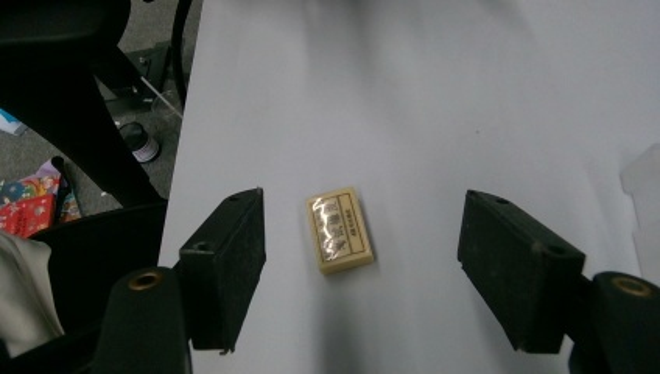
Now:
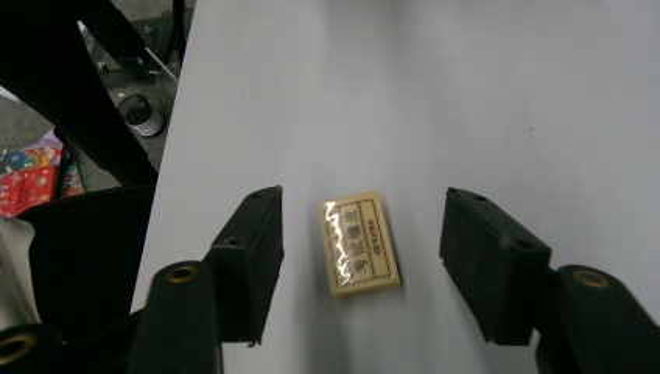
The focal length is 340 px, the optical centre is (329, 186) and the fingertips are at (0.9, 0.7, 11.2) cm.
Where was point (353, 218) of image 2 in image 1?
[333, 209]
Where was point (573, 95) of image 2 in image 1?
[511, 104]
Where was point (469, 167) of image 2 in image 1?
[429, 166]
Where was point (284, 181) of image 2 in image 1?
[272, 184]
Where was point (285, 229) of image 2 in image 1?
[267, 230]
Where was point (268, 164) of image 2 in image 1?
[262, 170]
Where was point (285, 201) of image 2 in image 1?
[267, 203]
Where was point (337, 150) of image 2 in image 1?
[319, 156]
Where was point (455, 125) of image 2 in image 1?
[416, 132]
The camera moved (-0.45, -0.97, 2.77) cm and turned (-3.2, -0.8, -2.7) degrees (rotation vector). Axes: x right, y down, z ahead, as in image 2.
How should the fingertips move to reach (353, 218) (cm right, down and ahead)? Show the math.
Match in image 1: (333, 209)
Lens distortion: small
With the camera's turn undone = (333, 209) rotated by (3.2, 0.8, 2.7) degrees = (337, 190)
Disparity in y = 190 - 218 = -28 px
Pixels from centre = 190 - 186 = 4 px
Depth = (focal length × move down - pixels from centre × move ahead) / disparity = (340 × (-0.97) - 4 × 2.77) / (-28) = (-329.8 - 11.08) / (-28) = -340.88 / (-28) = 12.2 cm
Right of the camera = (x - centre x) × depth / focal length = (353 - 329) × 12.2 / 340 = 0.9 cm
Down from the camera = (y - centre y) × depth / focal length = (218 - 186) × 12.2 / 340 = 1.1 cm
Offset = (right, down, depth) - fingertips = (0.9, 1.1, 12.2) - (0.9, 0.7, 11.2) = (0.0, 0.4, 1.0) cm
Between the fingers? maybe
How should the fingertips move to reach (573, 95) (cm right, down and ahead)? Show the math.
Match in image 1: (511, 104)
Lens distortion: small
With the camera's turn undone = (511, 104) rotated by (3.2, 0.8, 2.7) degrees = (524, 92)
Disparity in x = 524 - 573 = -49 px
Pixels from centre = 524 - 329 = 195 px
Depth = (focal length × move right - pixels from centre × move ahead) / disparity = (340 × (-0.45) - 195 × 2.77) / (-49) = (-153 - 540.15) / (-49) = -693.15 / (-49) = 14.1 cm
Right of the camera = (x - centre x) × depth / focal length = (573 - 329) × 14.1 / 340 = 10.1 cm
Down from the camera = (y - centre y) × depth / focal length = (95 - 186) × 14.1 / 340 = -3.8 cm
Offset = (right, down, depth) - fingertips = (10.1, -3.8, 14.1) - (0.9, 0.7, 11.2) = (9.2, -4.5, 2.9) cm
Between the fingers? no
